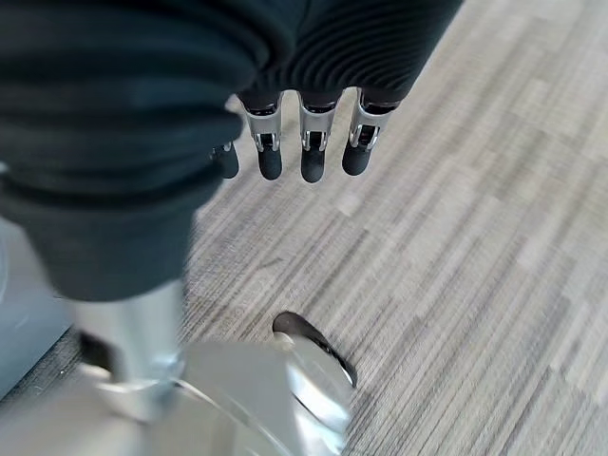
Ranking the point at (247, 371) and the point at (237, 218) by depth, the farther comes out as the point at (237, 218).
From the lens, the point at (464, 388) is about 558 mm away.
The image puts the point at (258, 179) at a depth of 642 mm.
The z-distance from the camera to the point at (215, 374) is 201 mm.
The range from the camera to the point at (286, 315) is 566 mm.
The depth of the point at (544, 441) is 540 mm.
